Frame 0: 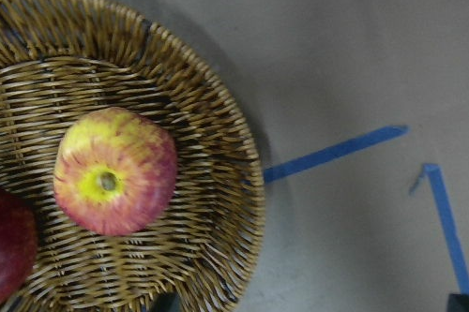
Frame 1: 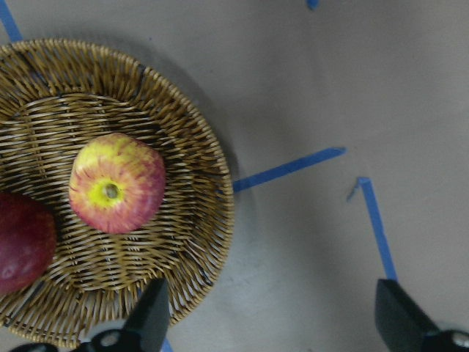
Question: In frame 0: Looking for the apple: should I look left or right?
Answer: left

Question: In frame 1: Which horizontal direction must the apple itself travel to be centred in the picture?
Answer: right

